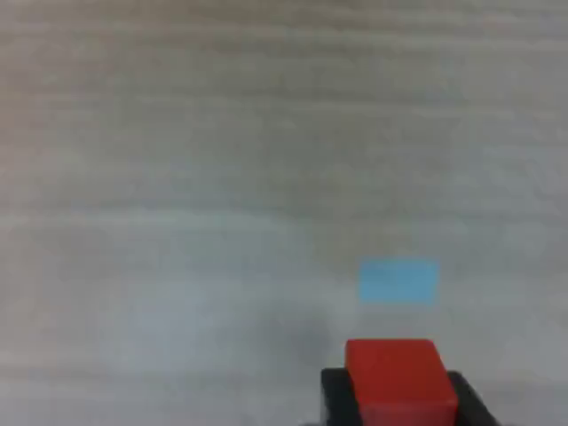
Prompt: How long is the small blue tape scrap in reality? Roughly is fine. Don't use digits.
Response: one inch

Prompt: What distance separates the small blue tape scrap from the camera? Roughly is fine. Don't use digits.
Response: eight inches

